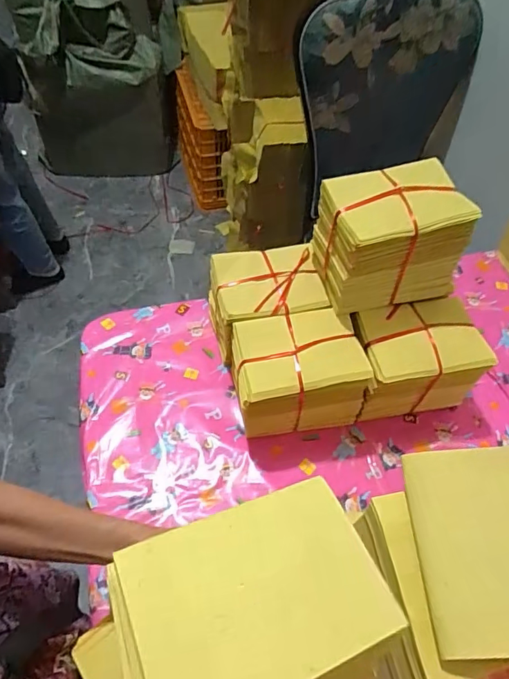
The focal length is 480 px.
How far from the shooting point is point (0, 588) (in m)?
0.430

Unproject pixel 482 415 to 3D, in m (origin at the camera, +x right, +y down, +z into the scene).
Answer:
(0.346, 0.116, 0.723)

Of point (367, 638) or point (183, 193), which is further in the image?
point (183, 193)

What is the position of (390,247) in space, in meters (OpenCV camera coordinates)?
(0.159, -0.107, 0.557)

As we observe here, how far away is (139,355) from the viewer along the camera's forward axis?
75.4 cm

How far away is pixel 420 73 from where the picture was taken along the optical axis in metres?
1.139

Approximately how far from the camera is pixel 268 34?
1.321 meters

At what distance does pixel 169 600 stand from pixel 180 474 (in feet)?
1.191

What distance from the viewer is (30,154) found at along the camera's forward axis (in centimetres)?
226.6

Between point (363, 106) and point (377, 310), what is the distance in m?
0.779

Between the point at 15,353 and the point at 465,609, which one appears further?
the point at 15,353

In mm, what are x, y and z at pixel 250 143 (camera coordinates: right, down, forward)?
(-14, -628, 1525)

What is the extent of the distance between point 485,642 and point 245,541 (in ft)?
0.692

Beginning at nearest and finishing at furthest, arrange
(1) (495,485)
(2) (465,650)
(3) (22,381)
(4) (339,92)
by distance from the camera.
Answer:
1. (2) (465,650)
2. (1) (495,485)
3. (4) (339,92)
4. (3) (22,381)

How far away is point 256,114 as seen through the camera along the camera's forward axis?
1.418m

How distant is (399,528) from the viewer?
43.4 cm

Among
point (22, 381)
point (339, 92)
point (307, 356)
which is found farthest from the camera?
point (22, 381)

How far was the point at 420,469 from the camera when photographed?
444 millimetres

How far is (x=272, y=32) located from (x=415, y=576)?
1378 millimetres

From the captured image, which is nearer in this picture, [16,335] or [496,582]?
[496,582]

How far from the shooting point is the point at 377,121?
1.243m

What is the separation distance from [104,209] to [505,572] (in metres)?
2.058

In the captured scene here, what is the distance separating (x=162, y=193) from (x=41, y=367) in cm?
92.2
